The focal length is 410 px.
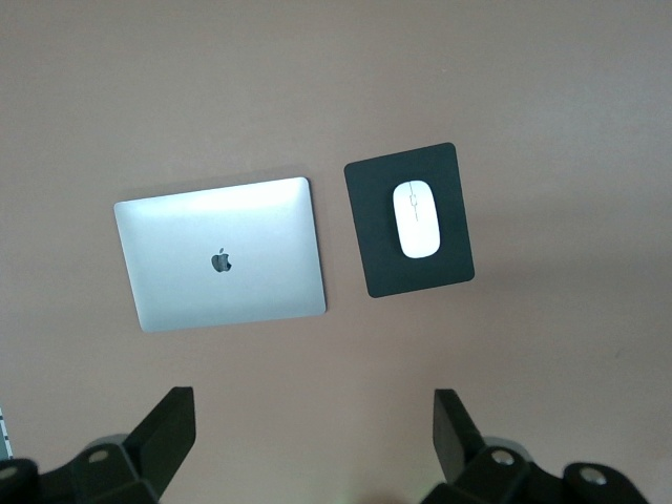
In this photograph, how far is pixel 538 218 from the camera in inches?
23.69

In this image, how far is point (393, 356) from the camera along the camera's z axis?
0.65m

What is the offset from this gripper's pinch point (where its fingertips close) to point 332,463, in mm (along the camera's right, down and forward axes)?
(-2, 292, 528)

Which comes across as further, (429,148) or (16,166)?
(16,166)

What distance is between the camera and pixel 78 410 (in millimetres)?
700

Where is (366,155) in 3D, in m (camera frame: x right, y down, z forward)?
(0.041, -0.148, 0.598)

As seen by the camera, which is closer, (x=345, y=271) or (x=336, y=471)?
(x=345, y=271)

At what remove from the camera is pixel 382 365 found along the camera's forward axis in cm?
65.6

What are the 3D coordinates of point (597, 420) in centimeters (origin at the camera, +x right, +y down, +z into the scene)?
(41.9, 26.6, 65.4)

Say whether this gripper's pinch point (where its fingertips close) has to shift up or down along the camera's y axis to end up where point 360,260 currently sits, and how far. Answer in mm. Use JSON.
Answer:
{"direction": "up", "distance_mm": 56}

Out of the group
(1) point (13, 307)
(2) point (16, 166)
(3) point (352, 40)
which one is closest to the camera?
(3) point (352, 40)

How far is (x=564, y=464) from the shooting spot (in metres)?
0.67

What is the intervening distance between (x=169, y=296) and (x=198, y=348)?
0.10m

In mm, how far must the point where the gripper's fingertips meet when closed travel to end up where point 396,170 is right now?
483

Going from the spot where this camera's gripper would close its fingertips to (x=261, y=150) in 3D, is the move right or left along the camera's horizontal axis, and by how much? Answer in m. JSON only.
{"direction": "left", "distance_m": 0.105}

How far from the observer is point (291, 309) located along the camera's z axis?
63.9 cm

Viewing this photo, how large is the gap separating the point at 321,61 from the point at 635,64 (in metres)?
0.43

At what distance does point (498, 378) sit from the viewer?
65.0 centimetres

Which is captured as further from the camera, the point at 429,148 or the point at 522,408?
the point at 522,408

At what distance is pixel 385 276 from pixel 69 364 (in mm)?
554

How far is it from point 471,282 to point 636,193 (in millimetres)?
267

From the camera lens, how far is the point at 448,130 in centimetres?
58.6

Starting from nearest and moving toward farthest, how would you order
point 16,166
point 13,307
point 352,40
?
point 352,40 < point 16,166 < point 13,307

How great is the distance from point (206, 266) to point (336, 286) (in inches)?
8.07

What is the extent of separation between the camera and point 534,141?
0.58 m

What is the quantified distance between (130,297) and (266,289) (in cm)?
22.7

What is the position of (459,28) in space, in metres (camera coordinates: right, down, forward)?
(0.167, -0.316, 0.561)
